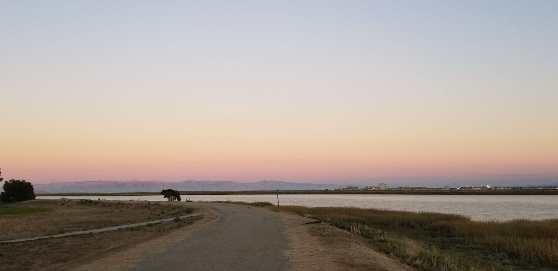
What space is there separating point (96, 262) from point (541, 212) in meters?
56.9

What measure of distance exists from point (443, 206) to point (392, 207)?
9791 mm

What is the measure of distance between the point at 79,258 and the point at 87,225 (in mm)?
17992

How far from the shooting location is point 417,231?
34.9 metres

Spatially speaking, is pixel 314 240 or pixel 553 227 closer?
pixel 314 240

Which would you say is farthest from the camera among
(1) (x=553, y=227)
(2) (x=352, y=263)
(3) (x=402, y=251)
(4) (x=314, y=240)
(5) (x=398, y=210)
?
(5) (x=398, y=210)

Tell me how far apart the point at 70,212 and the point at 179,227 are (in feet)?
114

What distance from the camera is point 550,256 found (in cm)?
2190

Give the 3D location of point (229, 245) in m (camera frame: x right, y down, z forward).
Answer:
(-2.16, 4.87, 19.11)

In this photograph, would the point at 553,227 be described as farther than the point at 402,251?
Yes

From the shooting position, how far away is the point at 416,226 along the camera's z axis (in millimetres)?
37268

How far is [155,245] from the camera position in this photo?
62.9 ft

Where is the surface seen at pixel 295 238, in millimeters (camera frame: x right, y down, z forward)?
(843, 5134, 21691)

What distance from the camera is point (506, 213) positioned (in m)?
53.7

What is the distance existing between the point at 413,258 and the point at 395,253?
52.1 inches

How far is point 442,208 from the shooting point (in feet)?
218

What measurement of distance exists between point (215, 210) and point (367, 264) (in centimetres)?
3603

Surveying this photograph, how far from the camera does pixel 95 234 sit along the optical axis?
1005 inches

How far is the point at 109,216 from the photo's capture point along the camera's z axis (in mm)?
47784

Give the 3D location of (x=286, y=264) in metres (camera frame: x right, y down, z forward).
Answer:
(0.24, 4.29, 14.48)

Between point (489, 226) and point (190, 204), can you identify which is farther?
point (190, 204)

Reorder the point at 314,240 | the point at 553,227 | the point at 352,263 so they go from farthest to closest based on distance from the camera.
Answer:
the point at 553,227
the point at 314,240
the point at 352,263

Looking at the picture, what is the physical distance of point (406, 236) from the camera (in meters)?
30.3
